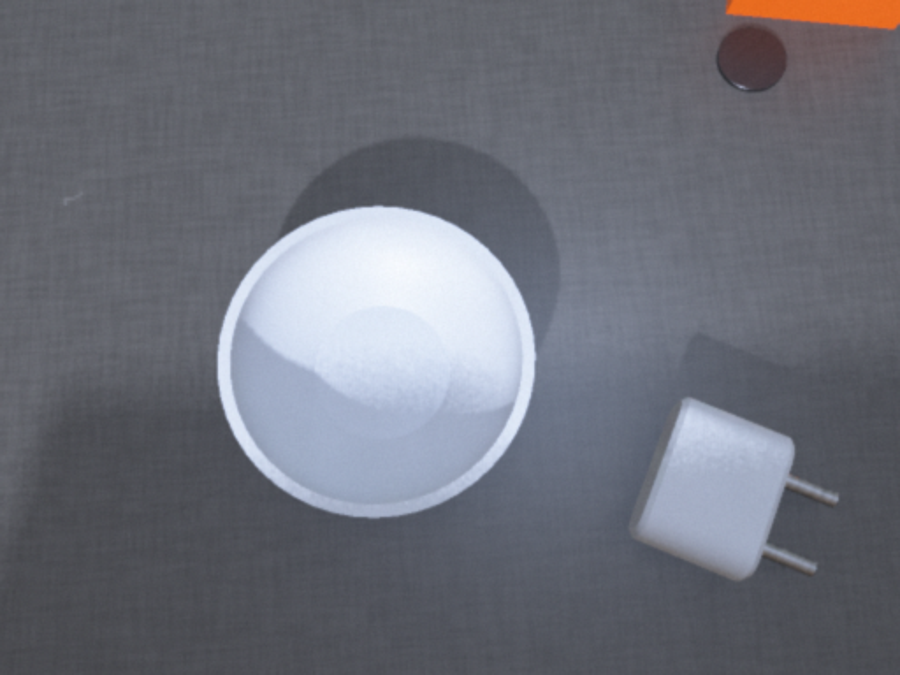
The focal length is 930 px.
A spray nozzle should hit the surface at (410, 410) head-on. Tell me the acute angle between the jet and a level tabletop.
90 degrees
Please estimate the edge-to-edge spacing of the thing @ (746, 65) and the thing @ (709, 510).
10 cm
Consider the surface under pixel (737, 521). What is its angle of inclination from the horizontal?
0 degrees
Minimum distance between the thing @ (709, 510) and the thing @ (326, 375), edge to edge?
4 cm
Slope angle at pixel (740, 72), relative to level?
1 degree
